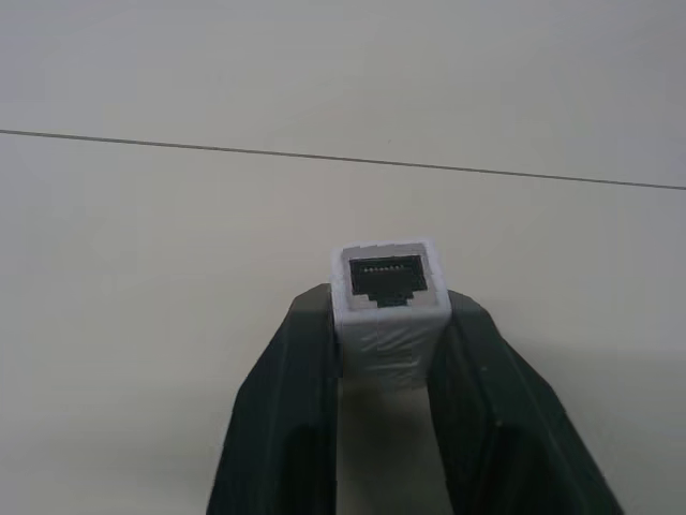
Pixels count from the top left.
How far away from the viewer does the surface at 356,315 sit? Roughly is fine.
7 cm
Determine whether the surface at 358,247 is positioned at a distance of less than 4 cm from the camera.
no
The white coupler @ 387,305 is how far from the camera? Roughly is fine.
7 cm
please estimate depth for the surface at 316,361
Roughly is fine.
7 cm
Can you tell how far the surface at 486,462 is from the camera? Roughly is fine.
6 cm
Let me know the depth of the surface at 428,292. Roughly is fine.
8 cm
Check whether the distance from the camera to the surface at 287,368 exceeds 4 cm.
yes
I need the actual distance from the surface at 316,361 to the surface at 138,151, not the on-screen one. Roughly is fine.
11 cm
